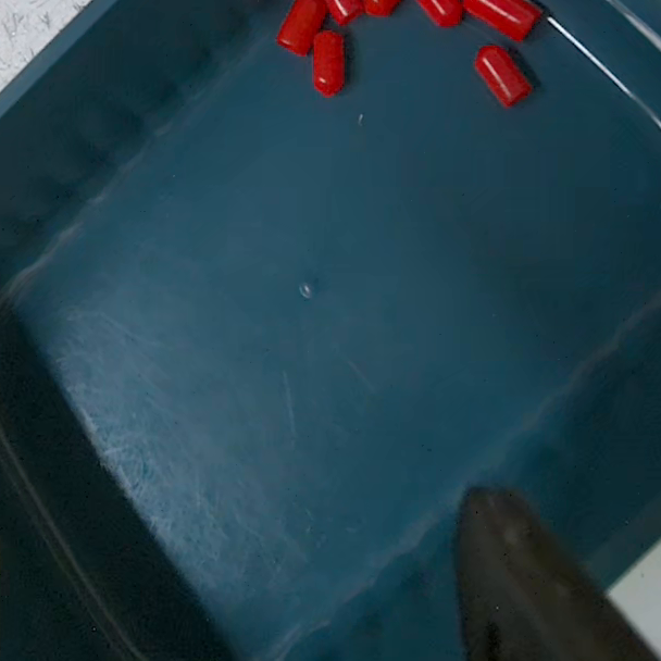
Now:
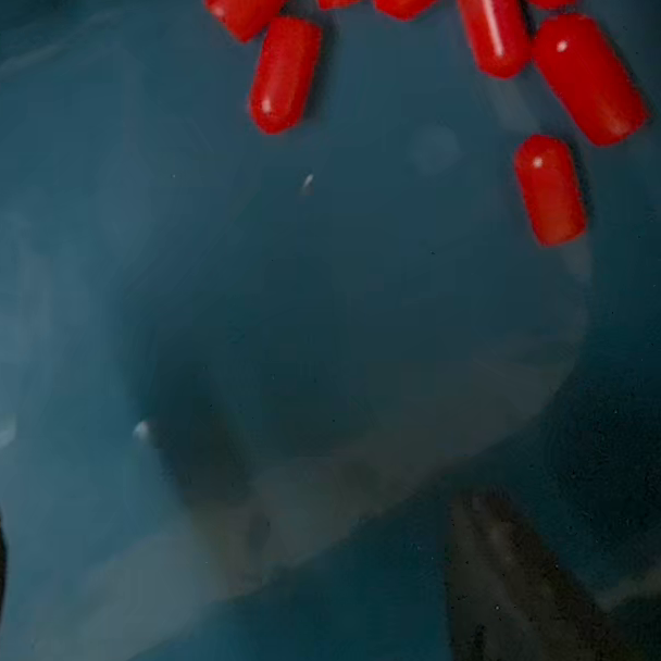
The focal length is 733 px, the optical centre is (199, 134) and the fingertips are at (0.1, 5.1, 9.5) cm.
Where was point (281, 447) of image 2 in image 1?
[397, 276]
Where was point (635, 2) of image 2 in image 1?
out of view
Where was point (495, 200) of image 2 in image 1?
[476, 90]
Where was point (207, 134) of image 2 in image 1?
[300, 107]
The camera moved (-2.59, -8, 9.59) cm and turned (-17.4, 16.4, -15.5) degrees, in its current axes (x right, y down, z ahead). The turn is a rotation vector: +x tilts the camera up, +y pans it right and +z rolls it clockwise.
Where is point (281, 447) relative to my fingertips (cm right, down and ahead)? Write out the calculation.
Match in image 1: (397, 276)
Lens distortion: small
Without the rotation = (397, 276) rotated by (17.4, -16.4, 15.5) degrees = (169, 69)
Disparity in y = 69 - 447 = -378 px
Pixels from centre = 69 - 134 = -65 px
Depth = (focal length * move down - pixels from centre * move ahead) / disparity = (733 * (-8) - (-65) * 9.59) / (-378) = (-5864 - (-623.35)) / (-378) = -5240.65 / (-378) = 13.9 cm
Right of the camera: about 1.5 cm
Down from the camera: about 5.5 cm
From the fingertips = (right, down, depth) - fingertips = (1.5, 5.5, 13.9) - (0.1, 5.1, 9.5) = (1.4, 0.4, 4.4) cm
Would closing now pinch that exact spot? no
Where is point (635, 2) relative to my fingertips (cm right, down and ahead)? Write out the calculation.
Match in image 1: out of view, so can't triangulate
Depth by eye: about 13.2 cm
Right of the camera: about 7.8 cm
Down from the camera: about -2.2 cm
From the fingertips = (right, down, depth) - fingertips = (7.8, -2.2, 13.2) - (0.1, 5.1, 9.5) = (7.7, -7.3, 3.7) cm
Would closing now pinch that exact spot? no
